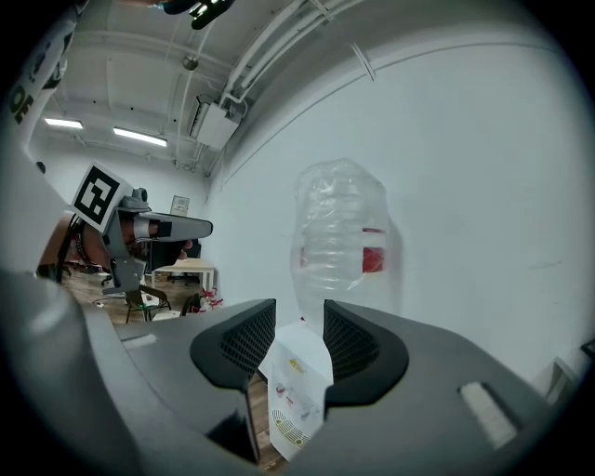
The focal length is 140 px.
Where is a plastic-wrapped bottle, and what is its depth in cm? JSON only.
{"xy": [339, 257], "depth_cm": 29.3}
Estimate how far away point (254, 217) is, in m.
1.145
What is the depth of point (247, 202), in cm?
129.7
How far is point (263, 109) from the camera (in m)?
1.673
